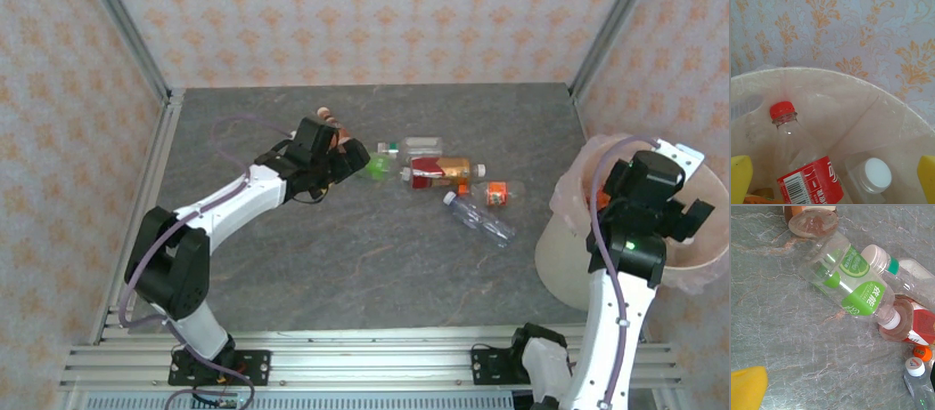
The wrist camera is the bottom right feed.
How far left or right, up or down, and forward or back must the fingertips move to reach the green-label bottle @ (x=850, y=287)? Answer: Move the gripper 0.2 centimeters to the right, 1.2 centimeters up and 10.7 centimeters forward.
